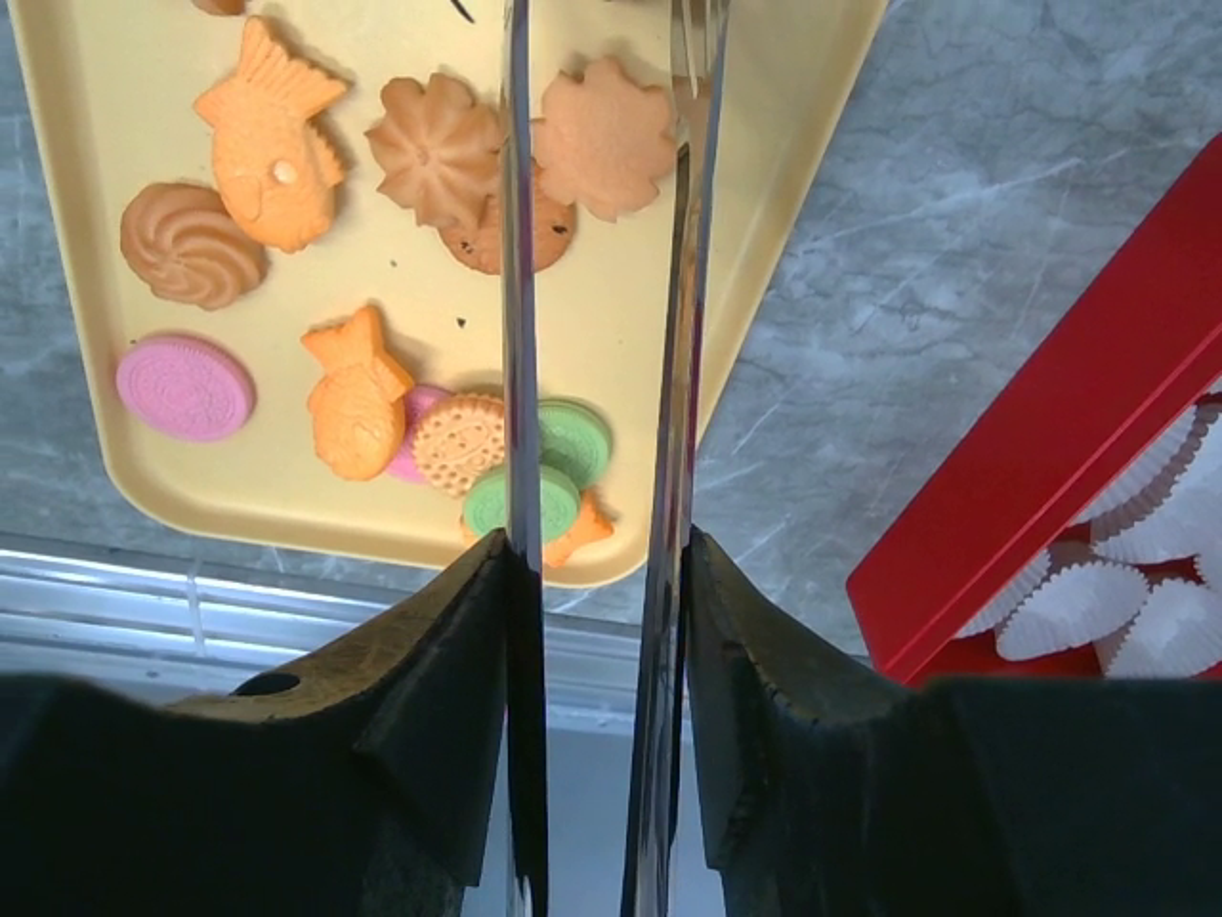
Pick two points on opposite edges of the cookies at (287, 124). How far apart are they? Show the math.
Actual size ≈ 5.0 cm
Endpoints: (230, 215), (323, 68)
Size in pixels = √((323 - 230)² + (215 - 68)²) = 174 px
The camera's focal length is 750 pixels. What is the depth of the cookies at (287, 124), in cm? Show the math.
Depth = focal length · actual size / size in pixels = 750 · 5.0 / 174 = 21.6 cm
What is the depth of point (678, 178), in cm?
22.4
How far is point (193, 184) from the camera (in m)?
0.231
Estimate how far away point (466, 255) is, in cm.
24.6
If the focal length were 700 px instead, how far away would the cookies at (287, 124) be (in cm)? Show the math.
Depth = focal length · actual size / size in pixels = 700 · 5.0 / 174 = 20.1 cm
